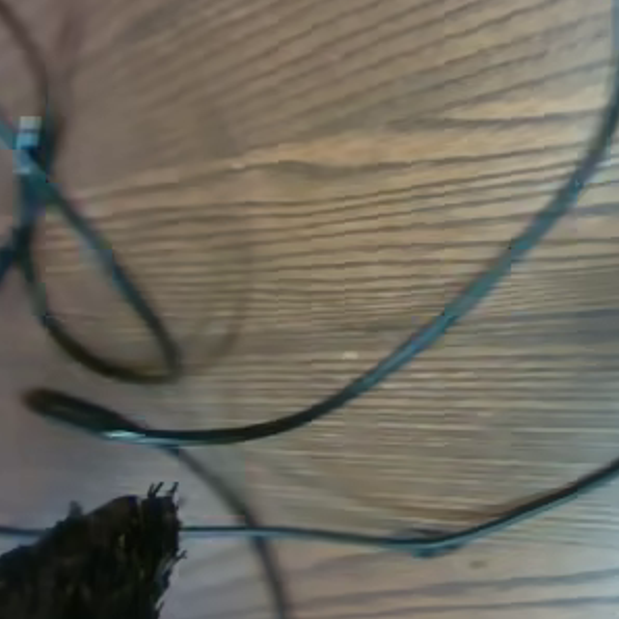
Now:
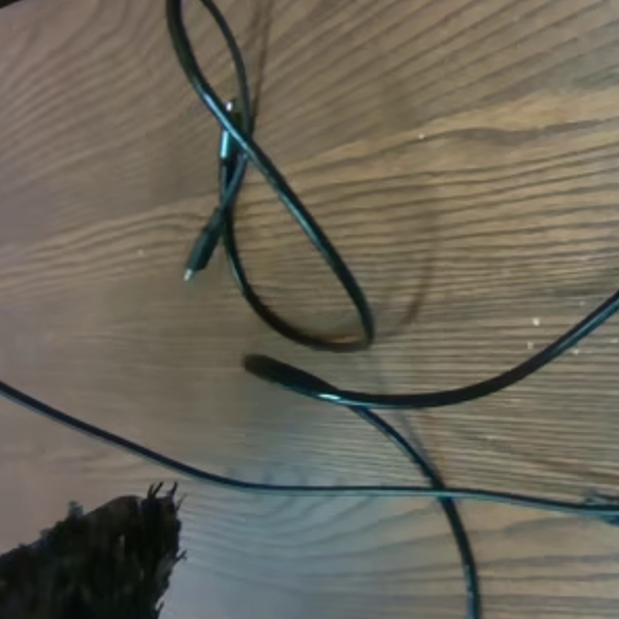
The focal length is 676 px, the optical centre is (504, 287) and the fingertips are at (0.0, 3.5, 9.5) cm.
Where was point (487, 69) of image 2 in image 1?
[305, 104]
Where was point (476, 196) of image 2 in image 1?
[293, 228]
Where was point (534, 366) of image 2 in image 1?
[340, 401]
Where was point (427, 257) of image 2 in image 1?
[243, 288]
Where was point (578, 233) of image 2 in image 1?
[390, 270]
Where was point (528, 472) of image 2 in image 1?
[340, 507]
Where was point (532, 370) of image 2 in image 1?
[338, 405]
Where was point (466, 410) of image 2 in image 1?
[278, 445]
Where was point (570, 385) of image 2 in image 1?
[380, 419]
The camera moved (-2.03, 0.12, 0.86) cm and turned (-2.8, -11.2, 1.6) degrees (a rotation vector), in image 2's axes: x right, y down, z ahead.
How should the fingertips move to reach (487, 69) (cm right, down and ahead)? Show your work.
Match in image 1: (305, 104)
Lens distortion: small
Corrected for the turn = (305, 104) rotated by (2.8, 11.2, -1.6) degrees = (435, 79)
Shift in x = 435 - 487 = -52 px
Pixels from centre = 435 - 504 = -69 px
Depth = (focal length × move right - pixels from centre × move ahead) / shift = (676 × (-2.03) - (-69) × 0.86) / (-52) = (-1372.28 - (-59.34)) / (-52) = -1312.94 / (-52) = 25.2 cm
Right of the camera = (x - centre x) × depth / focal length = (487 - 504) × 25.2 / 676 = -0.6 cm
Down from the camera = (y - centre y) × depth / focal length = (69 - 287) × 25.2 / 676 = -8.1 cm
From the fingertips = (right, down, depth) - fingertips = (-0.6, -8.1, 25.2) - (0.0, 3.5, 9.5) = (-0.6, -11.6, 15.7) cm
Between the fingers? no
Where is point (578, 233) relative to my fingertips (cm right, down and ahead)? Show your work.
Match in image 1: (390, 270)
Lens distortion: small
Corrected for the turn = (390, 270) rotated by (2.8, 11.2, -1.6) degrees = (522, 239)
Shift in x = 522 - 578 = -56 px
Pixels from centre = 522 - 504 = 18 px
Depth = (focal length × move right - pixels from centre × move ahead) / shift = (676 × (-2.03) - 18 × 0.86) / (-56) = (-1372.28 - 15.48) / (-56) = -1387.76 / (-56) = 24.8 cm
Right of the camera = (x - centre x) × depth / focal length = (578 - 504) × 24.8 / 676 = 2.7 cm
Down from the camera = (y - centre y) × depth / focal length = (233 - 287) × 24.8 / 676 = -2.0 cm
From the fingertips = (right, down, depth) - fingertips = (2.7, -2.0, 24.8) - (0.0, 3.5, 9.5) = (2.7, -5.5, 15.3) cm
Between the fingers? no
